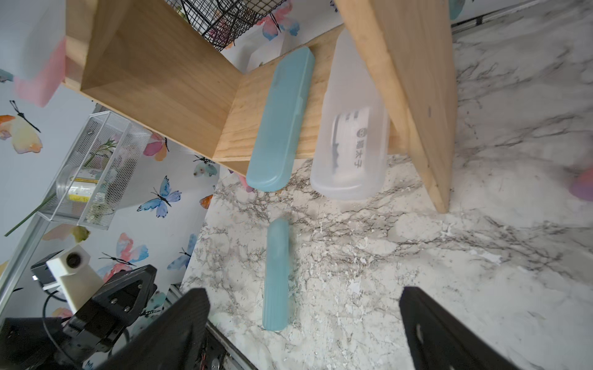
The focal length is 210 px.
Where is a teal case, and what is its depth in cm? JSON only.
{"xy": [276, 141], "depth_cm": 28.4}
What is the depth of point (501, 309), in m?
0.261
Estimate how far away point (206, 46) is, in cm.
41.3
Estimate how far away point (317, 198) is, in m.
0.501
